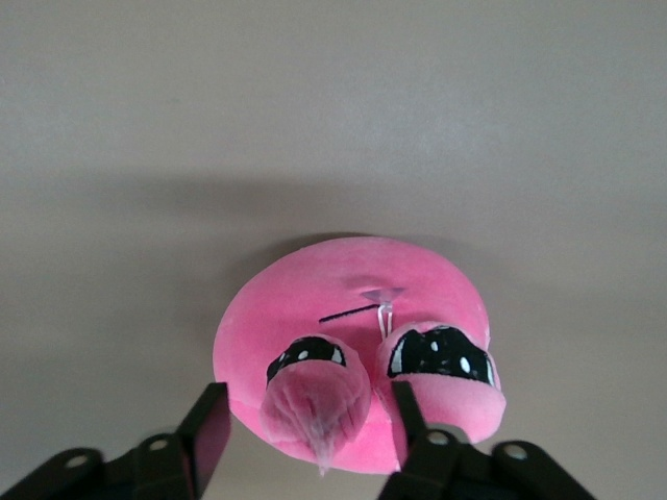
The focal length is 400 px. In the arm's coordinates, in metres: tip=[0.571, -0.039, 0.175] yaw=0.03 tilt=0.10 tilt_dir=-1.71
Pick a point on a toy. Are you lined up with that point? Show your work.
Toy: pixel (348, 317)
Spot straight below the gripper: (309, 398)
Offset right in the picture ≈ 0.017 m
Offset up in the picture ≈ 0.008 m
Picture right, in the arm's axes = (cos(yaw), sin(yaw)) = (cos(0.03), sin(0.03)) = (1.000, 0.030)
Picture up, in the arm's axes = (-sin(yaw), cos(yaw)) = (-0.030, 1.000)
Move = offset right · picture right + offset up · picture up = 0.017 · (1.000, 0.030) + 0.008 · (-0.030, 1.000) = (0.017, 0.009) m
New position = tip + move = (0.571, -0.039) + (0.017, 0.009) = (0.588, -0.030) m
Length of the move = √(0.017² + 0.009²) = 0.019 m
Lined up (within 0.02 m)? 0.019 < 0.02, so yes
